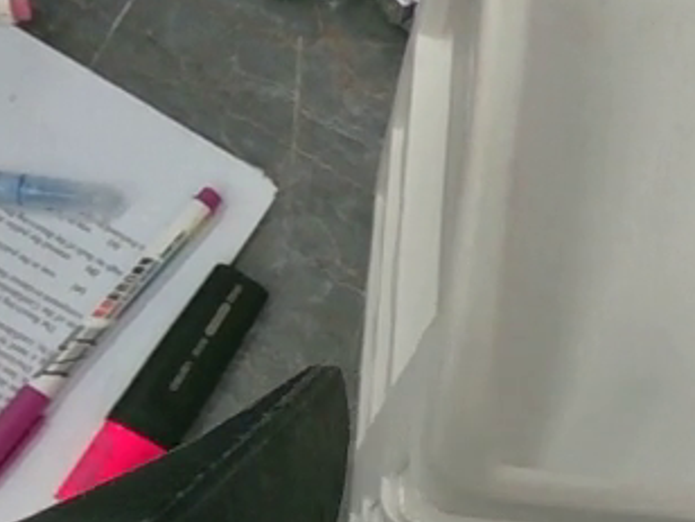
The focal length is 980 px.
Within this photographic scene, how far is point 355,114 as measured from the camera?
0.450m

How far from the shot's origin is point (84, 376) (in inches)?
15.70

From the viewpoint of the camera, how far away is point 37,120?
0.428 meters

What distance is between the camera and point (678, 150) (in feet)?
0.741

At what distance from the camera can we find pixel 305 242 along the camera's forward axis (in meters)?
0.430

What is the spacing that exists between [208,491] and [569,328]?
0.128 metres

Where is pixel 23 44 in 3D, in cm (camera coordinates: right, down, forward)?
(-12.6, -8.8, 43.6)

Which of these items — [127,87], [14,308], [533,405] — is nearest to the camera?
[533,405]

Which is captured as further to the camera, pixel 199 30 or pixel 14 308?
pixel 199 30

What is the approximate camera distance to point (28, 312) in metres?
0.406

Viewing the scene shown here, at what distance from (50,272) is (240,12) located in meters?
0.142

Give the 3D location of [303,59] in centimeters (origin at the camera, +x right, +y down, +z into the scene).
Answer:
(-1.7, -9.0, 45.7)

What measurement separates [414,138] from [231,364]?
0.158m

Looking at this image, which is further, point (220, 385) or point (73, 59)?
point (73, 59)

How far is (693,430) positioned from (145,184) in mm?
279

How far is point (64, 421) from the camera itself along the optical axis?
39.4 centimetres

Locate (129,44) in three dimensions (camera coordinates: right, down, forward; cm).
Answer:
(-9.0, -9.3, 45.4)

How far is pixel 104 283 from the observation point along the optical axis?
1.351 feet

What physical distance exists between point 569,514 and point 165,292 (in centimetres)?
25.8

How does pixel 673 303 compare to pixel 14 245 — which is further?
pixel 14 245

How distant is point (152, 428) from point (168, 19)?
0.183m

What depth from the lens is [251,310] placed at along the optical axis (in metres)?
0.410

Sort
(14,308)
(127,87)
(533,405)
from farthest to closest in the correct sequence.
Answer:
(127,87) > (14,308) > (533,405)
